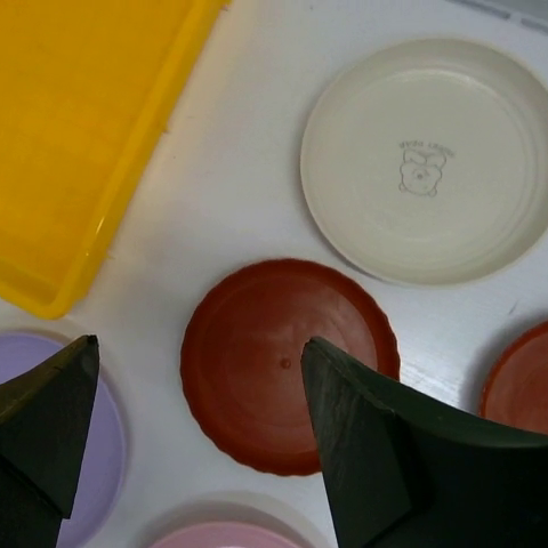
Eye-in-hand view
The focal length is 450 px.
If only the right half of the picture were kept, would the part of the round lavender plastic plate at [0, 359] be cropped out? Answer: yes
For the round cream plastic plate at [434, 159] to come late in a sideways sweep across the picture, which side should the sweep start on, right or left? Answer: left
